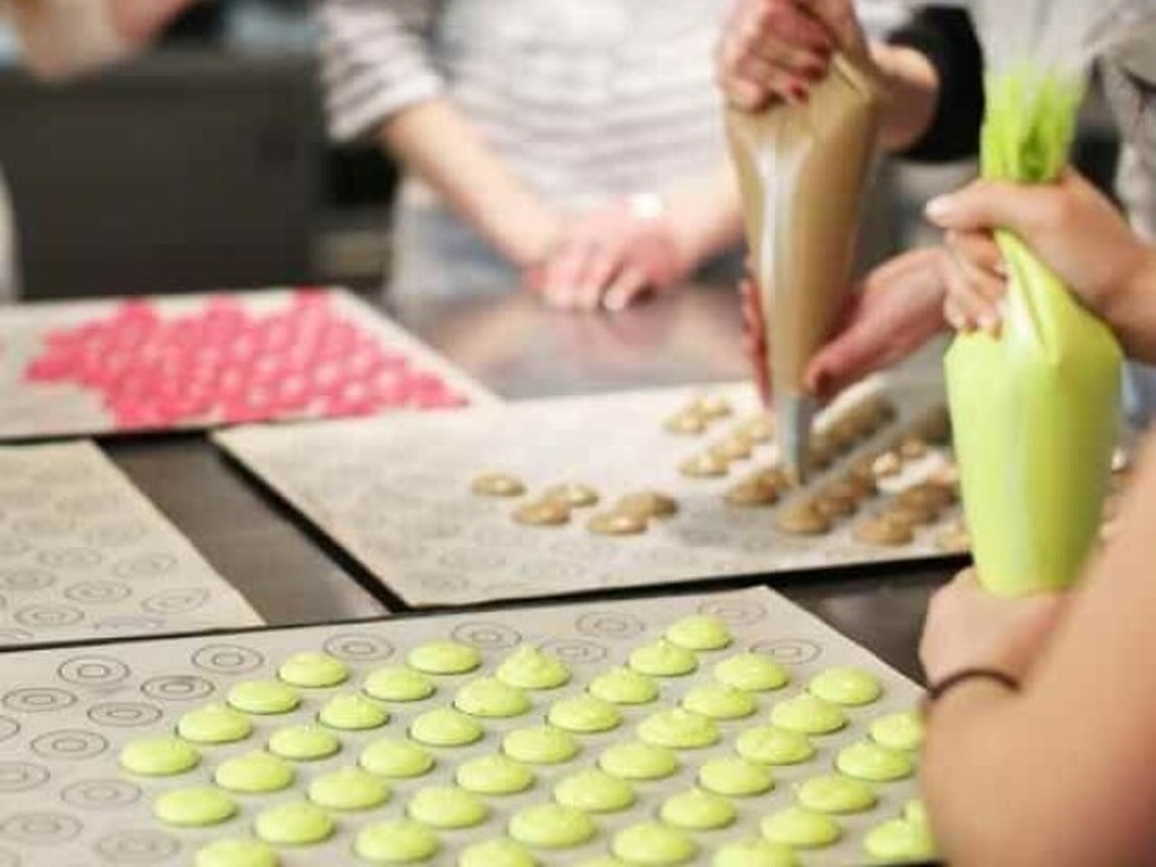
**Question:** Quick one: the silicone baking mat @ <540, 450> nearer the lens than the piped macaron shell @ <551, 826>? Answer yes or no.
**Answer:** No.

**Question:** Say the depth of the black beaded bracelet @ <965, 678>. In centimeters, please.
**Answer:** About 174.5 centimeters.

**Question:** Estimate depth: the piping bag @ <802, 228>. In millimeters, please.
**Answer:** About 2298 millimeters.

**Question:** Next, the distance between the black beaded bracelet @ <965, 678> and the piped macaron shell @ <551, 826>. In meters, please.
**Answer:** About 0.228 meters.

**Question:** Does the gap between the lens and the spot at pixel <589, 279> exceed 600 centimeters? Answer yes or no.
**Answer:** No.

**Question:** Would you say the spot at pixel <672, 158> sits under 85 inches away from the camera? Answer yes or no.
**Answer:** No.

